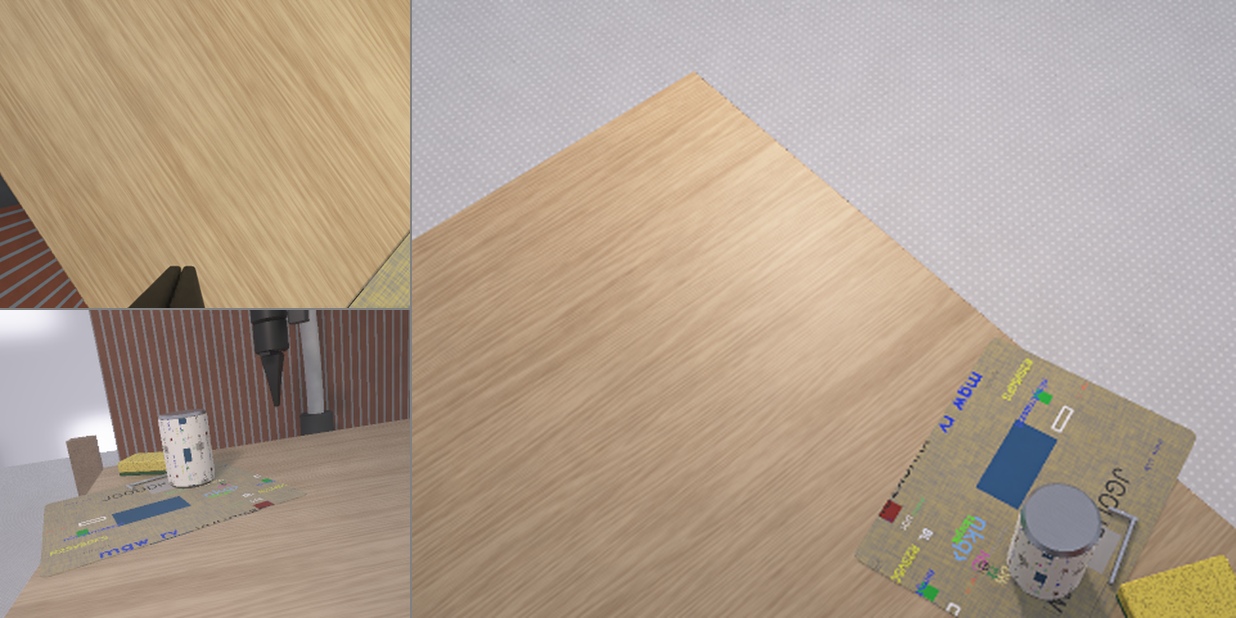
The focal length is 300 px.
Measured from the camera, the spot at column 402, row 293 is 0.216 meters away.
The spot at column 167, row 261 appears at a camera distance of 0.222 meters.
The spot at column 33, row 140 sits 0.226 meters from the camera.
